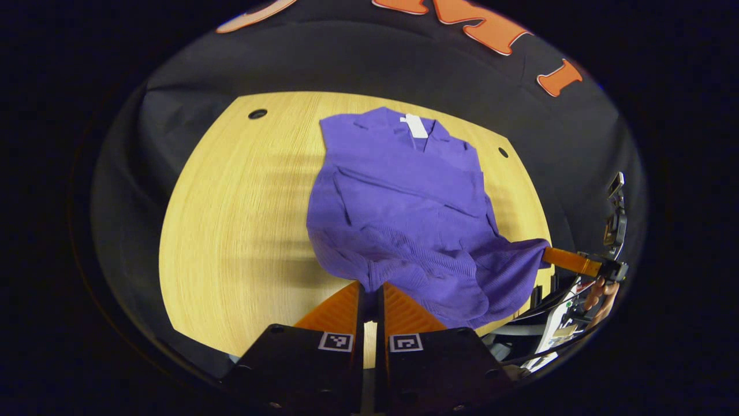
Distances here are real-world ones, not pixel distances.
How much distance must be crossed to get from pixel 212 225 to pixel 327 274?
25.5 cm

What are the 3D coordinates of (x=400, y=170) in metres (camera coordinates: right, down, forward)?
(0.067, -0.104, 0.398)

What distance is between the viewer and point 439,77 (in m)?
0.403

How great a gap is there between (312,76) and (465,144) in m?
0.554

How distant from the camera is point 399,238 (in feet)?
1.039

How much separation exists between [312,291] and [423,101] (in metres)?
0.721

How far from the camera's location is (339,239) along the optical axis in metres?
0.297

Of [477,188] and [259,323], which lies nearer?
[259,323]

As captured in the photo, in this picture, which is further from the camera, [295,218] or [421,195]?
[421,195]

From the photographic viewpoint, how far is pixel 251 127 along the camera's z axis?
38.4 cm

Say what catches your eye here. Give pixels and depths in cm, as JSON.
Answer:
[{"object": "wooden counter", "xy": [230, 230], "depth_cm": 27.0}, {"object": "purple garment", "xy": [404, 208], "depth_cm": 35.5}]

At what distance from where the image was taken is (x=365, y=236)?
0.310 metres

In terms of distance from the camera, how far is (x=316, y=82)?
44.5 centimetres

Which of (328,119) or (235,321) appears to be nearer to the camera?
(235,321)

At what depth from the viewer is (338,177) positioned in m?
0.353

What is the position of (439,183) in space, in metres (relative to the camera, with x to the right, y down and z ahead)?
(0.161, -0.074, 0.406)

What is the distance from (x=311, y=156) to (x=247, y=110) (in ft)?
1.165

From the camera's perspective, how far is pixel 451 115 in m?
0.600
